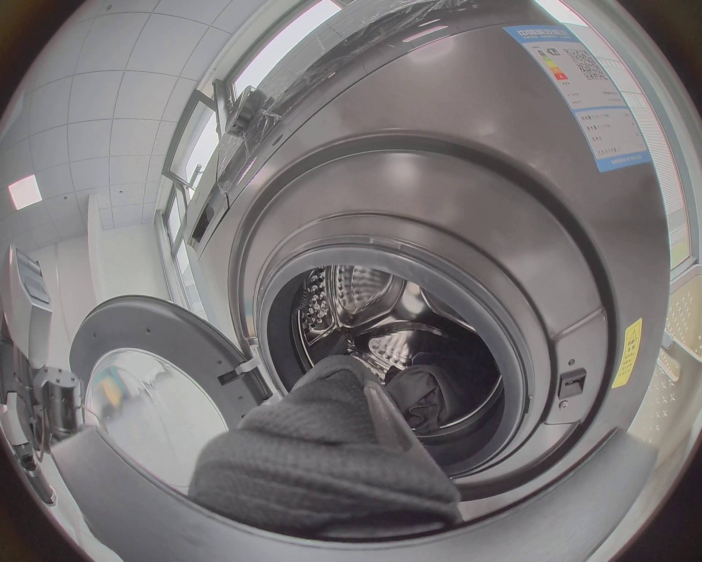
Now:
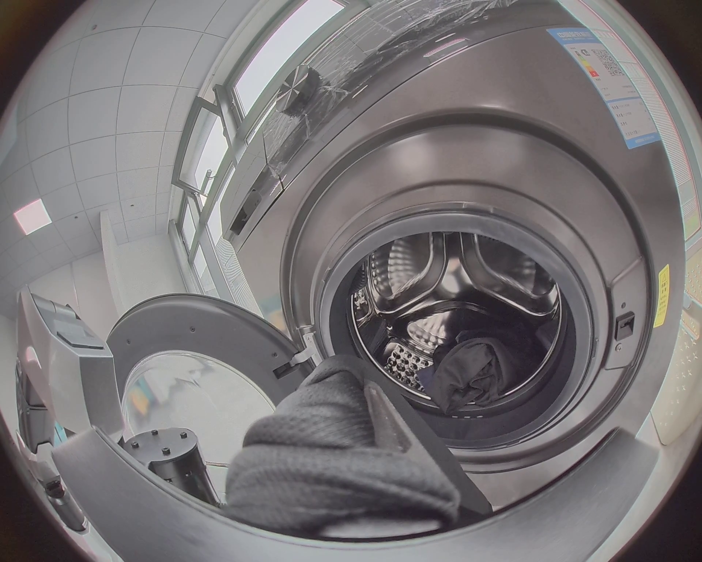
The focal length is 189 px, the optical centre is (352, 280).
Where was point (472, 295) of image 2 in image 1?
[432, 318]
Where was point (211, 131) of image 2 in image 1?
[206, 126]
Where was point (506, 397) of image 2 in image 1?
[446, 428]
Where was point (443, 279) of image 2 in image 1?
[402, 300]
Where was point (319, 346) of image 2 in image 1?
[262, 357]
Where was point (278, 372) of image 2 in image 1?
[223, 379]
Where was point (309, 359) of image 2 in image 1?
[255, 369]
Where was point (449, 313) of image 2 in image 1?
[412, 332]
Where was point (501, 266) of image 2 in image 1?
hidden
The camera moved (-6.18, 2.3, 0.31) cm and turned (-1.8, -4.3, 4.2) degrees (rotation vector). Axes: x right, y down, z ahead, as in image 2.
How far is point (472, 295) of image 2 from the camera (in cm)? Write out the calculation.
In image 1: (432, 318)
Lens distortion: too large to triangulate
Depth ≈ 39.0 cm
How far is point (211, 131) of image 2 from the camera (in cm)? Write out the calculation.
In image 1: (206, 126)
Lens distortion: too large to triangulate
Depth ≈ 136.9 cm
